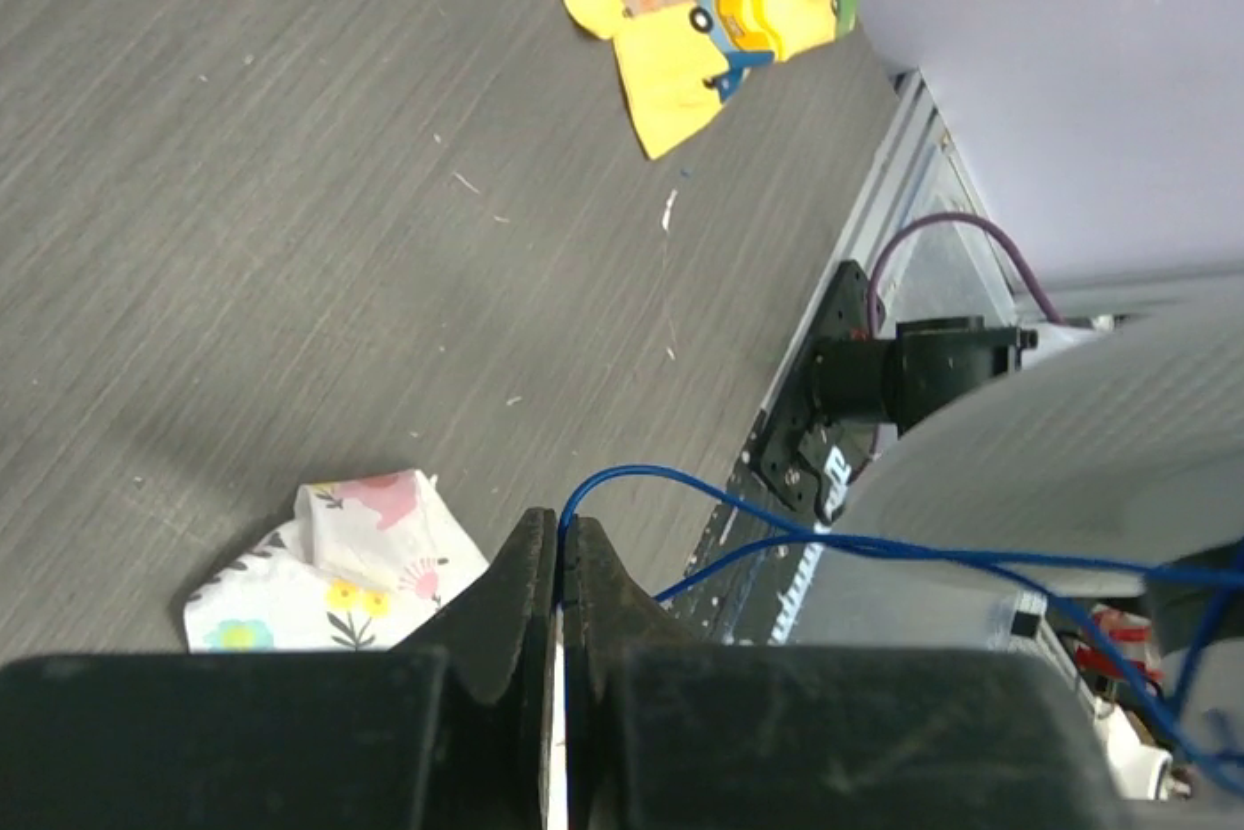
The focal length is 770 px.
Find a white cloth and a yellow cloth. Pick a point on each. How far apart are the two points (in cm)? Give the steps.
White cloth: at (356, 569), depth ~ 32.4 cm
Yellow cloth: at (670, 57), depth ~ 46.9 cm
Difference across the image ~ 32.5 cm
Depth difference = 46.9 - 32.4 = 14.5 cm
Total distance = sqrt(difference across the image**2 + depth difference**2) = sqrt(32.5**2 + 14.5**2) = 35.6 cm
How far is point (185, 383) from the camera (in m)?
0.310
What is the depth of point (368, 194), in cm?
35.6
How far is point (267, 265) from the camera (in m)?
0.329
